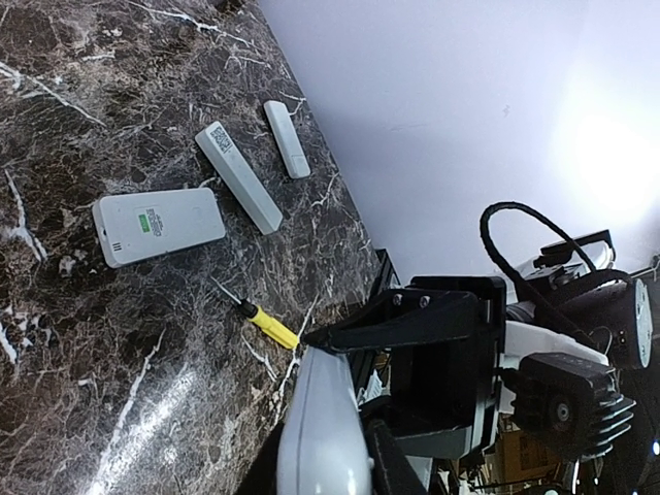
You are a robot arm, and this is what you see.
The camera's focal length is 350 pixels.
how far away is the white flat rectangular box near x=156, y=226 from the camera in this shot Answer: 27.1 cm
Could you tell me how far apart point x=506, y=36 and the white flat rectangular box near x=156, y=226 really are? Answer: 74.4 cm
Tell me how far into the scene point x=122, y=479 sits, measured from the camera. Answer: 18.8 cm
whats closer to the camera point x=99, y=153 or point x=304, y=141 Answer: point x=99, y=153
